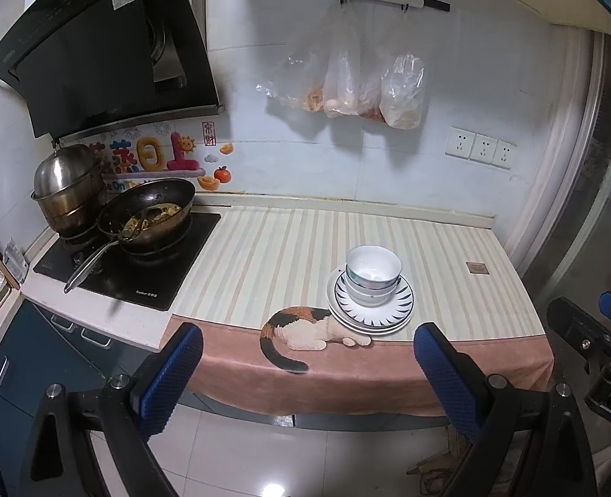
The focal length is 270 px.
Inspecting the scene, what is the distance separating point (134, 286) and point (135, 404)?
0.702m

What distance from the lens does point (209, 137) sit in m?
0.779

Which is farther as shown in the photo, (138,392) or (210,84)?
(210,84)

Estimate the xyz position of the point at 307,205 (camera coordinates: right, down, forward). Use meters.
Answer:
(0.007, -0.146, 0.906)

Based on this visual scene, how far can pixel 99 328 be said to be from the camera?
52.2 cm

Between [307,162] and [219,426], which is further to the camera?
[219,426]

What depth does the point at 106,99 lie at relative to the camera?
46.5 centimetres

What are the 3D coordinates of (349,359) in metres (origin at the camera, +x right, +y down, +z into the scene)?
(0.088, 0.225, 0.511)

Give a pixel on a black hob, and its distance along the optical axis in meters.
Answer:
(129, 265), 0.682 meters

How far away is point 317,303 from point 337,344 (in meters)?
0.119

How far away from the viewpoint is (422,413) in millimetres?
568

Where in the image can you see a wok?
(147,216)

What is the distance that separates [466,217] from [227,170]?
0.860 m

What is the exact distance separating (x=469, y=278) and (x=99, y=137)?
1.401 m

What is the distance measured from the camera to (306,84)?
1.926 feet

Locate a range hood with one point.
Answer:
[99,45]

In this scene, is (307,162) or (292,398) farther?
(307,162)

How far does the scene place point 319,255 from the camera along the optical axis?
0.746 metres

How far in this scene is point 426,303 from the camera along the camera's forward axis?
622 mm

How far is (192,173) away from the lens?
874mm

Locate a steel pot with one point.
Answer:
[68,185]

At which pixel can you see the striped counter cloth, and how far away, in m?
(270,256), 0.742 m
